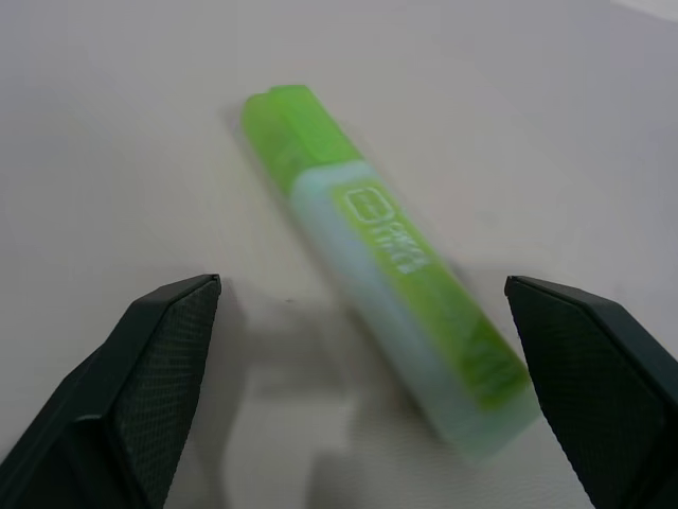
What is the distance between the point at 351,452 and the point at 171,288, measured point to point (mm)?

52

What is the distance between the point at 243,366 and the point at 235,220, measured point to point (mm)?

41

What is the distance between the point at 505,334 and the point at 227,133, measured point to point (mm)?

100

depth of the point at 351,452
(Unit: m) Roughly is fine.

0.09

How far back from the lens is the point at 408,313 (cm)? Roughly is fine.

9

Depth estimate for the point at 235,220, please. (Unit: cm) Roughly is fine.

12

